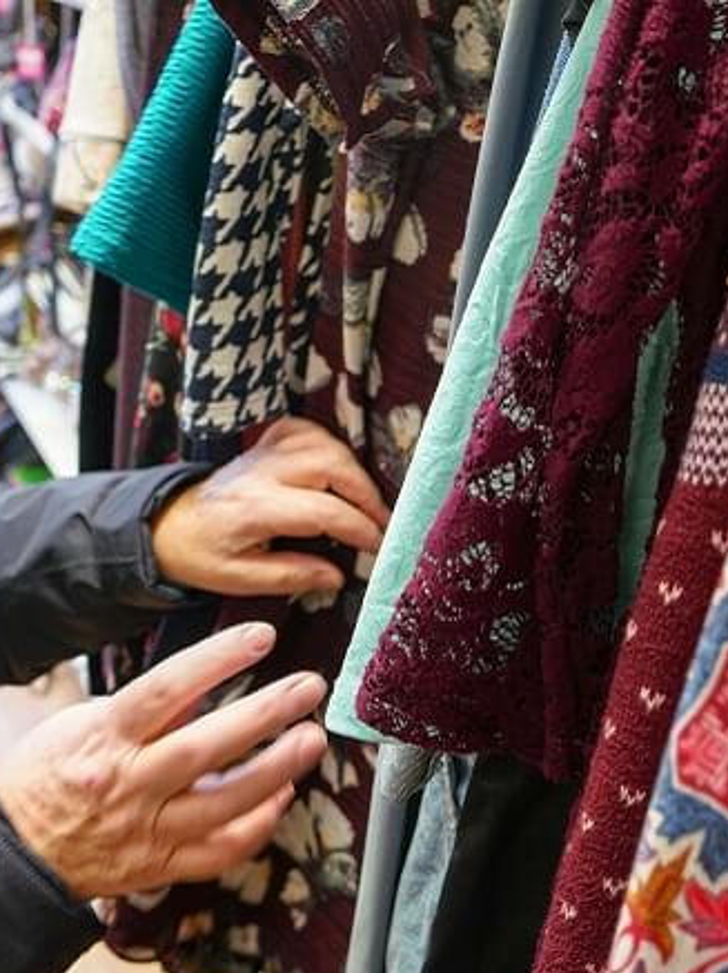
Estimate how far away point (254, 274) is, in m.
0.761
